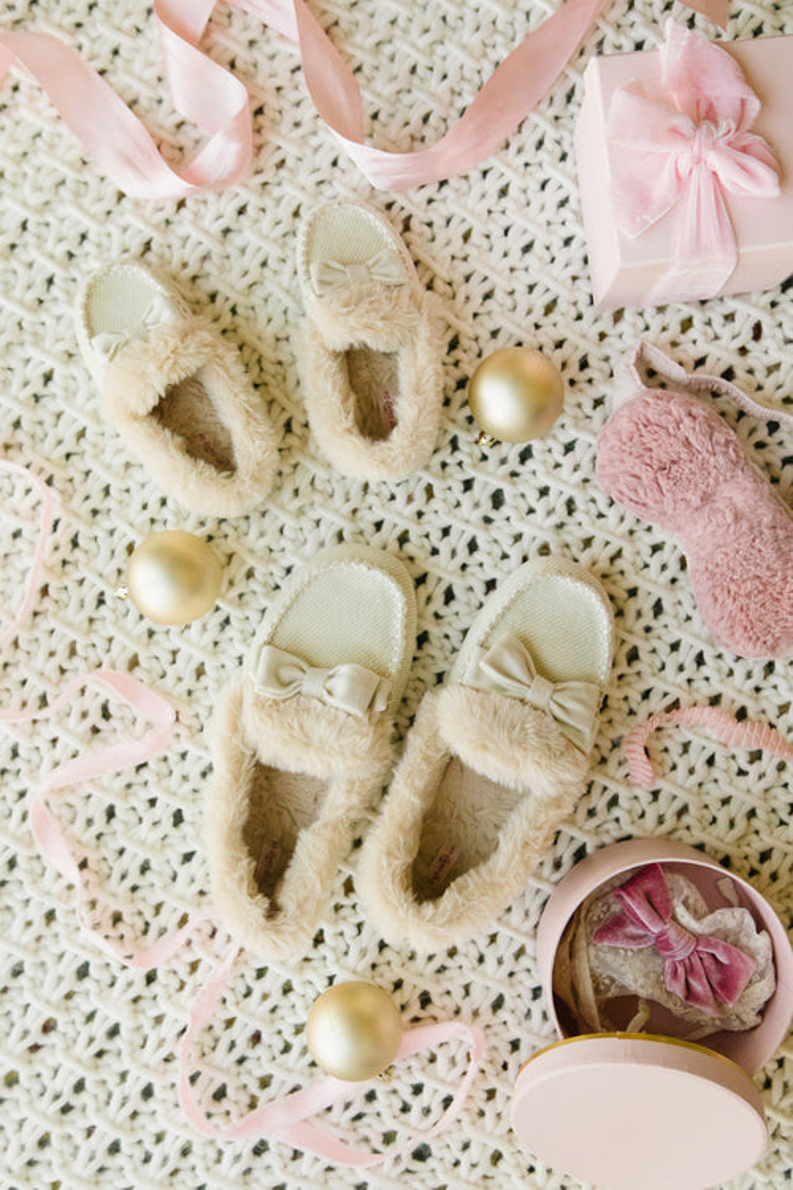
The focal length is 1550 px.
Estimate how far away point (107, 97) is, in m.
0.981
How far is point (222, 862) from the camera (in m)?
0.933
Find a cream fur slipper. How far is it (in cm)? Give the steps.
Location: (306, 743)
Edges: (246, 943), (363, 549)
Span in the image = sqrt((363 - 246)**2 + (943 - 549)**2) = 411 px
Actual span ~ 25.1 cm
Depth = focal length * actual span / span in the image = 1550 * 25.1 / 411 = 94.7 cm
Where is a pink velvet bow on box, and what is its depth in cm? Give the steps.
Location: (689, 161)
Edges: (689, 30), (689, 297)
Span in the image = 297 - 30 = 267 px
Actual span ~ 15.8 cm
Depth = focal length * actual span / span in the image = 1550 * 15.8 / 267 = 91.7 cm
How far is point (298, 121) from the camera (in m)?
0.998
